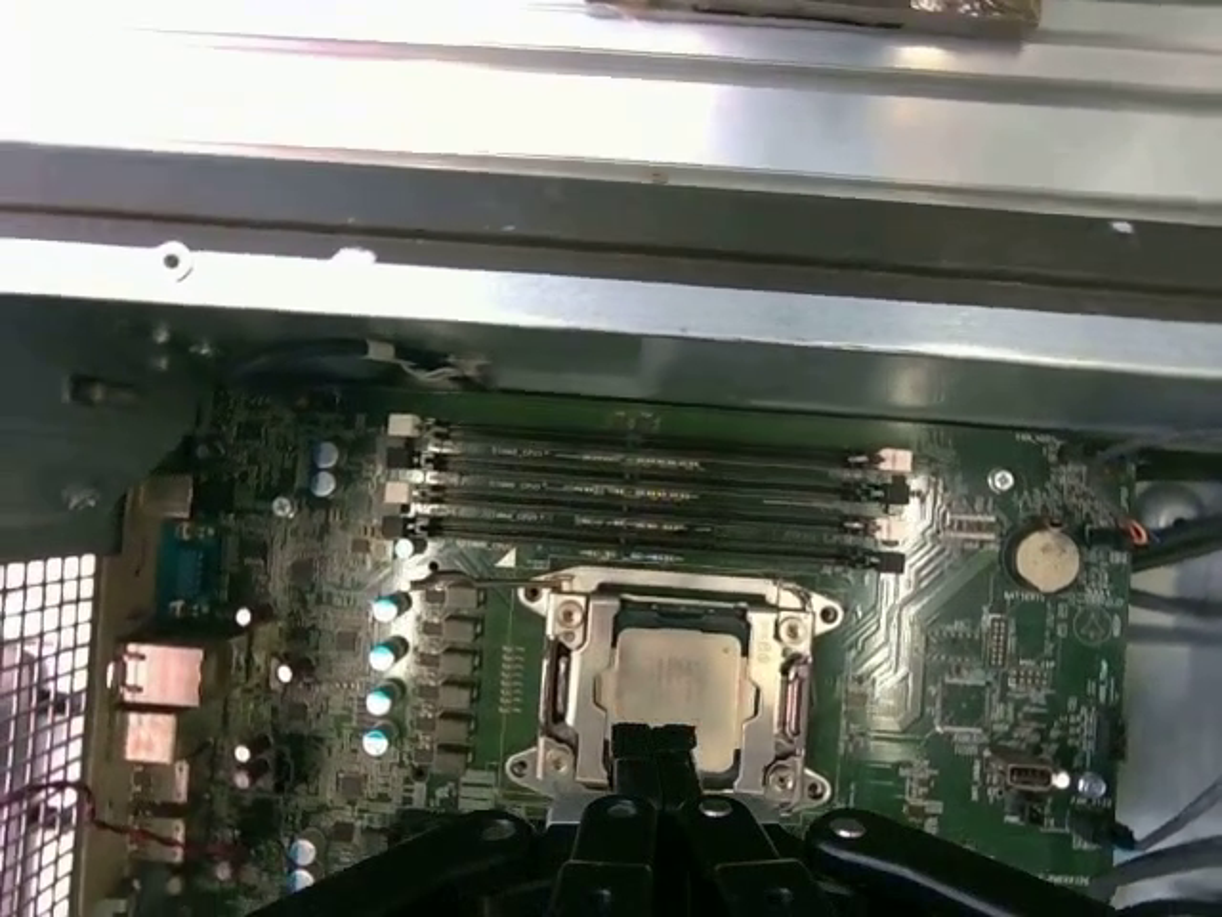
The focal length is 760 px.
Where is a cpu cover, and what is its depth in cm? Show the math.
Pixel: (575, 677)
Endpoints: (543, 680), (809, 698)
Apparent span = sqrt((809 - 543)**2 + (698 - 680)**2) = 267 px
Physical span ~ 8.3 cm
Distance = focal length * physical span / apparent span = 760 * 8.3 / 267 = 23.6 cm
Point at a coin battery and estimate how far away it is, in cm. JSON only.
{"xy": [1041, 558], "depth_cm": 23.4}
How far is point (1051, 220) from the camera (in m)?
0.092
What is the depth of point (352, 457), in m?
0.242
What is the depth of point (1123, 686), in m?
0.239
